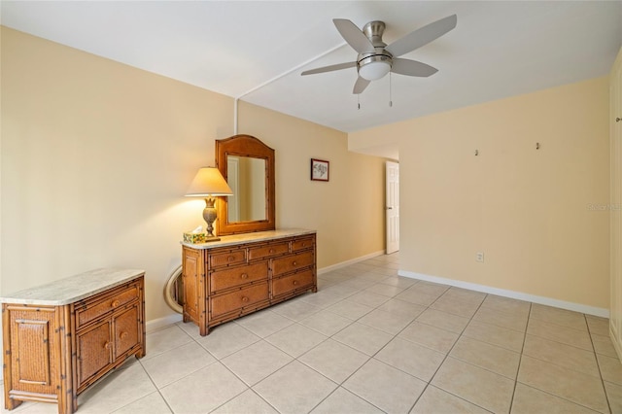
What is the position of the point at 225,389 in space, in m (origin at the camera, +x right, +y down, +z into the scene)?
(-0.55, 1.18, 1.64)

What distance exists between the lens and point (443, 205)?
3.65 m

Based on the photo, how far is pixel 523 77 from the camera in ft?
8.45

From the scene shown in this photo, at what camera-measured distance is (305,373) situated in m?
1.78

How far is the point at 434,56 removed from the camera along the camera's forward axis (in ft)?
7.22

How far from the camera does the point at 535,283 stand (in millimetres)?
2965

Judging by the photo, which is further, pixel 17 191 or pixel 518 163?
pixel 518 163

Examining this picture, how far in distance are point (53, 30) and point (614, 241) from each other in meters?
4.68

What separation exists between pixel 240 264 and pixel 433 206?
9.38 ft

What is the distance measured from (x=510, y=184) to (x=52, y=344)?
4392 millimetres

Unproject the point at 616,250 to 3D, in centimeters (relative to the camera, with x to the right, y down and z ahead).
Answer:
(245, 35, 203)

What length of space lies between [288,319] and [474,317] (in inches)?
75.9

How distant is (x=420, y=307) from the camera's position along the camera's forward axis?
287 centimetres

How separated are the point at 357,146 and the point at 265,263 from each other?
2.84m

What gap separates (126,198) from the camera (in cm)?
231

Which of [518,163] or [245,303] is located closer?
[245,303]

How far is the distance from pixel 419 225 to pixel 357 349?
240cm

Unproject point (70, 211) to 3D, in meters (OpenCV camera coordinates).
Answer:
(-1.93, 0.04, 2.04)

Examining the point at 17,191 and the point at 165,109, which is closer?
the point at 17,191

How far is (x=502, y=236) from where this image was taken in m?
3.18

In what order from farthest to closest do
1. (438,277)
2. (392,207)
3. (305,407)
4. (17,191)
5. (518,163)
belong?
(392,207)
(438,277)
(518,163)
(17,191)
(305,407)

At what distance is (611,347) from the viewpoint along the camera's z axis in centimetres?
205

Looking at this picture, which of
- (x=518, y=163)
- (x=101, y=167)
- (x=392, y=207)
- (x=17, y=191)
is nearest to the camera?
(x=17, y=191)
